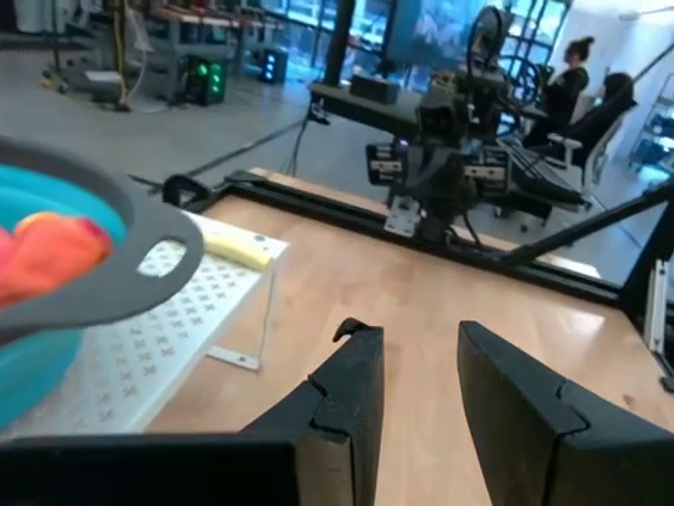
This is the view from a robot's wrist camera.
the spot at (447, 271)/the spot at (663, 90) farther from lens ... The spot at (663, 90).
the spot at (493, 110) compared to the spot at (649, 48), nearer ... The spot at (493, 110).
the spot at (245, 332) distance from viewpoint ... 499 millimetres.
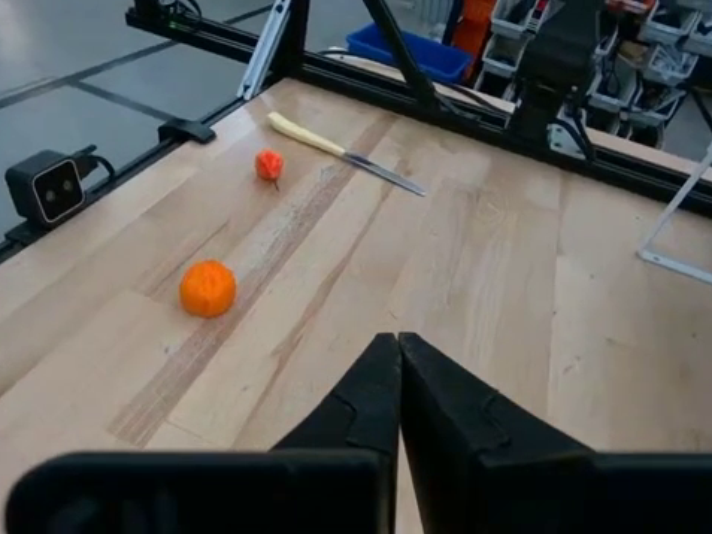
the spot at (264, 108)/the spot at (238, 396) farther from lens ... The spot at (264, 108).
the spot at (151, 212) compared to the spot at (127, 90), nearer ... The spot at (151, 212).
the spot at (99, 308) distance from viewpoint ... 346 millimetres.
